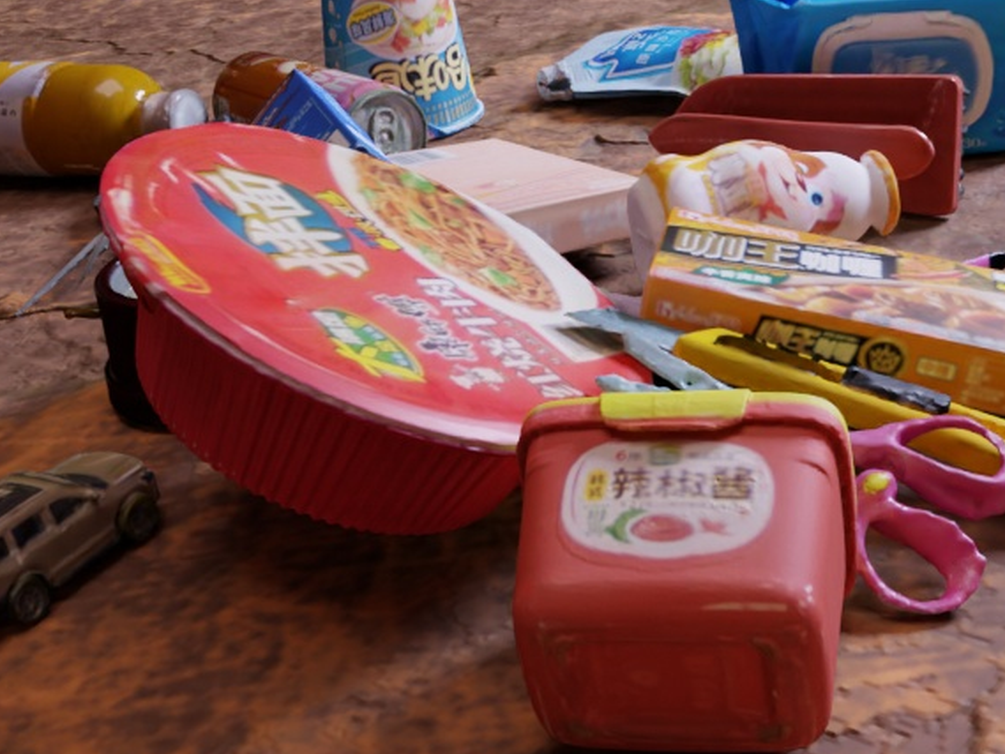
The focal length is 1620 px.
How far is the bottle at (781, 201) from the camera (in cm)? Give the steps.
Edge pixels: (628, 220), (895, 172)
True span across the line of sight: about 11.3 cm
Apparent span = sqrt((895 - 628)^2 + (220 - 172)^2) = 271 px
Distance from the camera = focal length * true span / apparent span = 1620 * 11.3 / 271 = 67.5 cm
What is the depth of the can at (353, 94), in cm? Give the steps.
Edge pixels: (215, 81), (425, 123)
True span across the line of sight: about 11.9 cm
Apparent span = sqrt((425 - 215)^2 + (123 - 81)^2) = 214 px
Distance from the camera = focal length * true span / apparent span = 1620 * 11.9 / 214 = 90.1 cm
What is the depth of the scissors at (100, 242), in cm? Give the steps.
Edge pixels: (194, 91), (25, 315)
True span across the line of sight: about 14.4 cm
Apparent span = sqrt((194 - 25)^2 + (315 - 91)^2) = 281 px
Distance from the camera = focal length * true span / apparent span = 1620 * 14.4 / 281 = 83.0 cm
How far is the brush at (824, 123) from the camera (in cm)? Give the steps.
Edge pixels: (650, 139), (963, 145)
True span across the line of sight: about 14.7 cm
Apparent span = sqrt((963 - 650)^2 + (145 - 139)^2) = 313 px
Distance from the camera = focal length * true span / apparent span = 1620 * 14.7 / 313 = 76.1 cm
